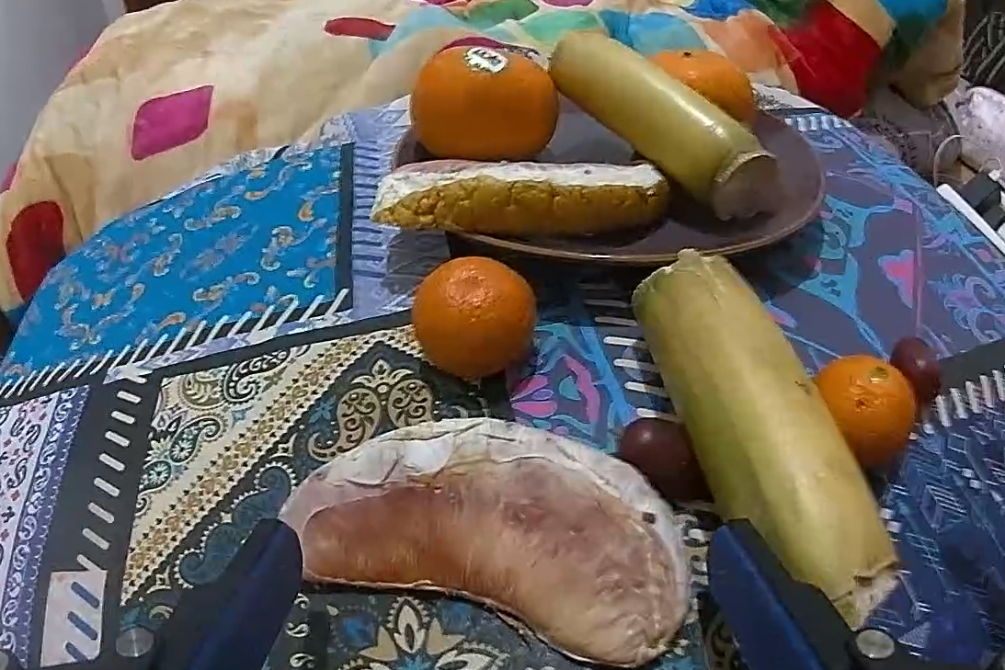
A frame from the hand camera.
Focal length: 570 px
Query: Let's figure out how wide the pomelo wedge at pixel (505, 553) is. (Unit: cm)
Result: About 4.2 centimeters across.
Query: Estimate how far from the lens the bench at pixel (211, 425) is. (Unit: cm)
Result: Depth: 17.0 centimeters.
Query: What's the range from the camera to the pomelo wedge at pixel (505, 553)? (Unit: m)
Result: The camera is 0.121 meters from the pomelo wedge at pixel (505, 553).
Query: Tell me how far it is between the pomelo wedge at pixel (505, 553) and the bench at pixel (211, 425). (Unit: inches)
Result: Looks like 4.4 inches.
